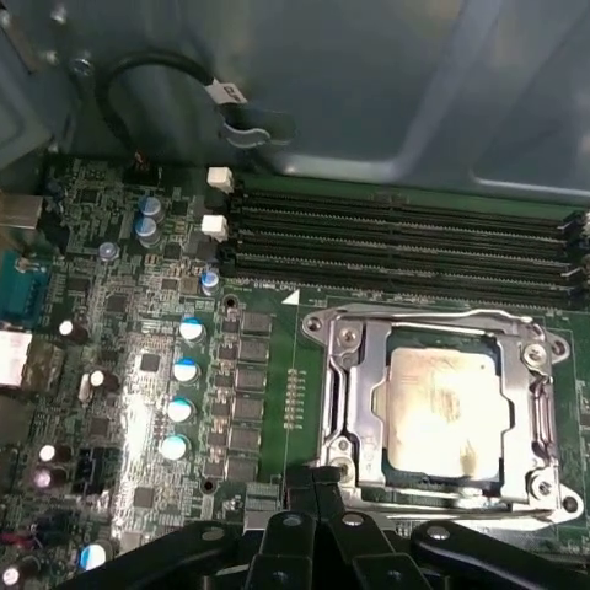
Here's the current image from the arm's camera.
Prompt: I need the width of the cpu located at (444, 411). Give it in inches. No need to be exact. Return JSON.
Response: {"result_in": 2}

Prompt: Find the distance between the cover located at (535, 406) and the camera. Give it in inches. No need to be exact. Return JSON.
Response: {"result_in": 7}

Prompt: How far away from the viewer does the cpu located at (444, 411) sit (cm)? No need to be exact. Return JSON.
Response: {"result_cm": 17}

